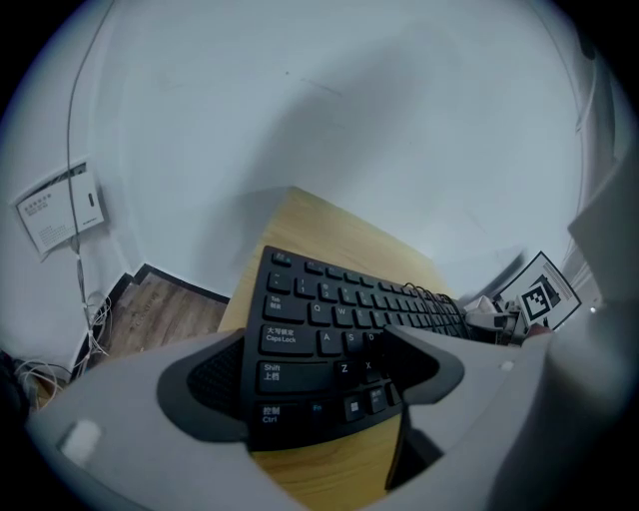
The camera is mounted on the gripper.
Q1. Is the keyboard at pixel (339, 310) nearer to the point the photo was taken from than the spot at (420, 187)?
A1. yes

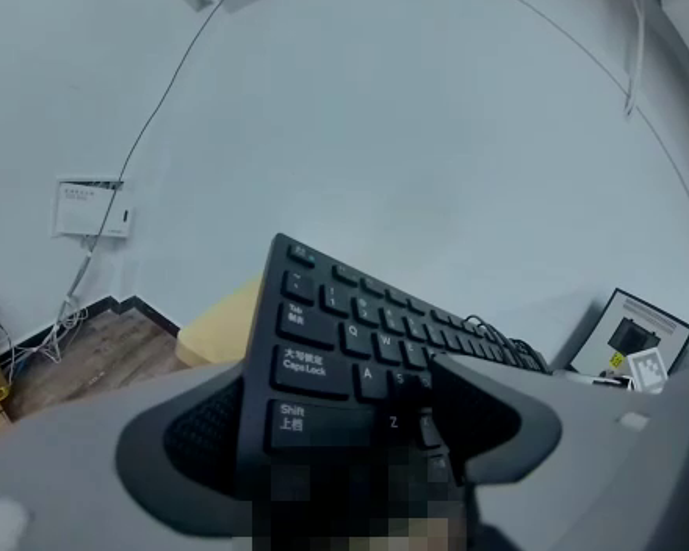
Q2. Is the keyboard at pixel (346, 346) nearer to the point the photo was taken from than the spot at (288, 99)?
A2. yes

